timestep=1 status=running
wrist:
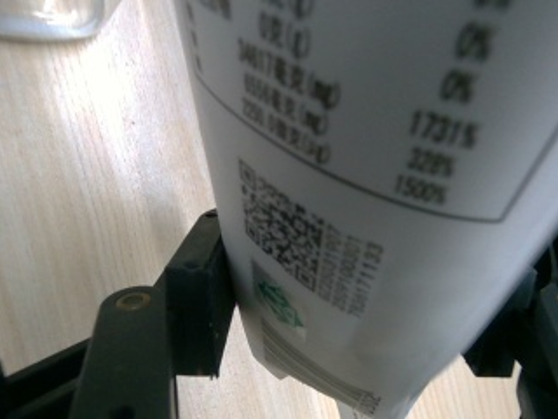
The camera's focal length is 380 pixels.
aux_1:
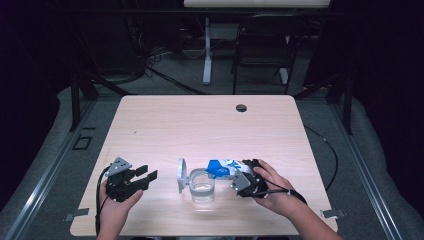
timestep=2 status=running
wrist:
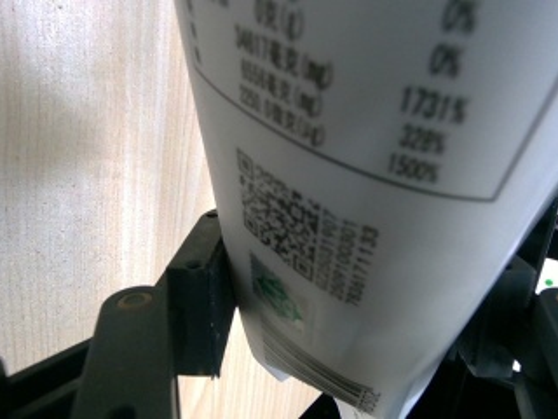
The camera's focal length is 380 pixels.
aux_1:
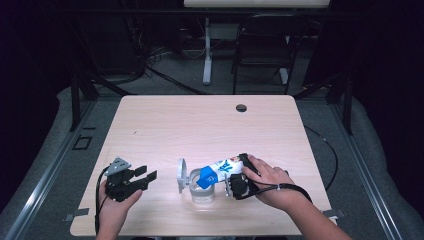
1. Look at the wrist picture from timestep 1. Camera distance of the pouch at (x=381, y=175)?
4 centimetres
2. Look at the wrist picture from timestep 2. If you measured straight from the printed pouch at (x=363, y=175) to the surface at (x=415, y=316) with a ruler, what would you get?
3 centimetres
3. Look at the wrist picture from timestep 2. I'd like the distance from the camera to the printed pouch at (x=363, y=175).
5 centimetres
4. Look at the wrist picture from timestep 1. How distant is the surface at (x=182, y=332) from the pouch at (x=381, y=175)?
5 centimetres
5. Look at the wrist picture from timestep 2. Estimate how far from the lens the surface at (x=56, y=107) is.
14 centimetres
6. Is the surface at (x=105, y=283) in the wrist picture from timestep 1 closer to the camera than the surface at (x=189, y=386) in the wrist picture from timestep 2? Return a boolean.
true
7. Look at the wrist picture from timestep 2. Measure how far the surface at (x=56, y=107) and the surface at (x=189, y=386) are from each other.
18 centimetres
